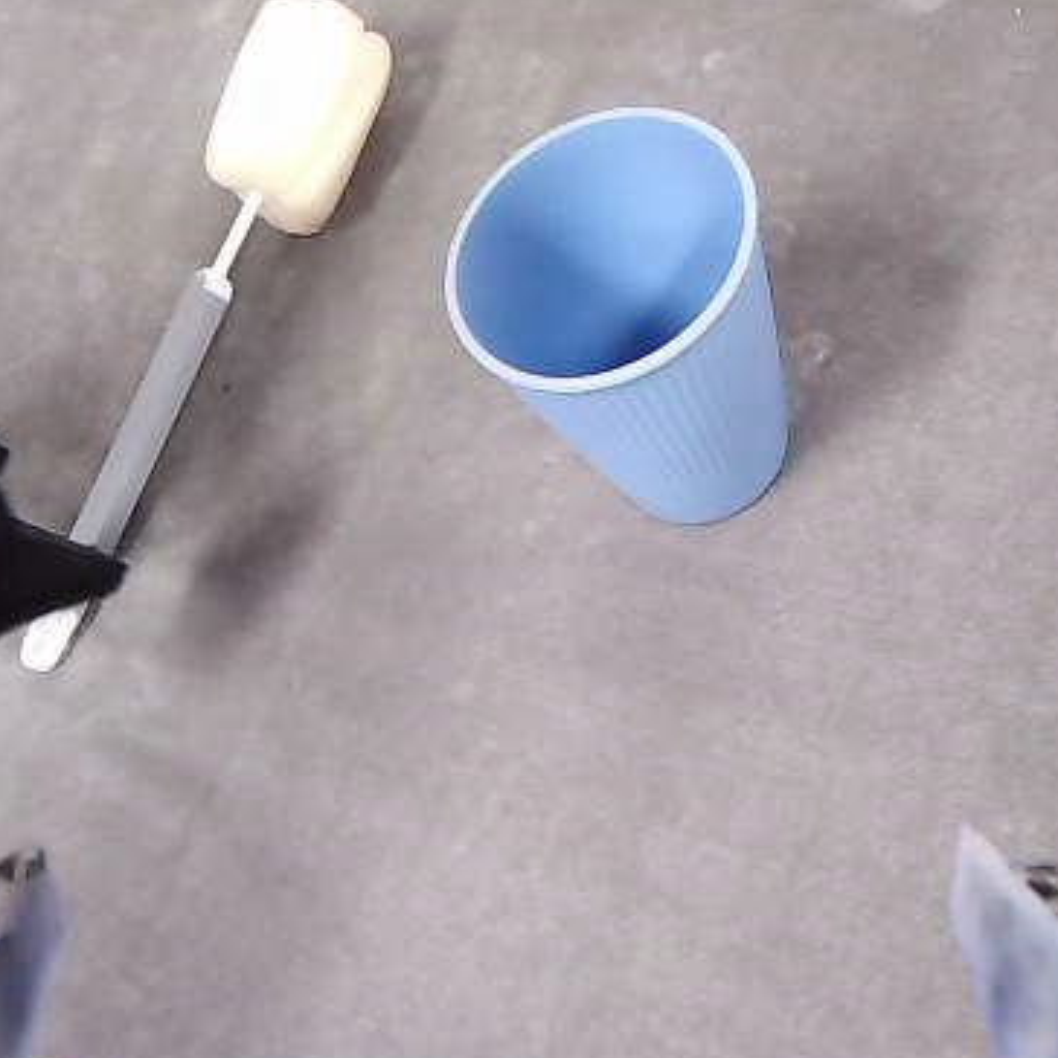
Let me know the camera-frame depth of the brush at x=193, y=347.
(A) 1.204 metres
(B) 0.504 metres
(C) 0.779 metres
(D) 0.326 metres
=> (B)
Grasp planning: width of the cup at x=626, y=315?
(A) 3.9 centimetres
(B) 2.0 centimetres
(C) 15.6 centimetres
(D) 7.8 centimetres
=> (D)
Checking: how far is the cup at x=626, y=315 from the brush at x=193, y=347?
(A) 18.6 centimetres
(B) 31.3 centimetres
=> (A)
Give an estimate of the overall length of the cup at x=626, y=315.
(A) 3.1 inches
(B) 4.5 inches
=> (B)
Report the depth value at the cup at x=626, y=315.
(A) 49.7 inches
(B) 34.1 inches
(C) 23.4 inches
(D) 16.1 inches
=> (D)
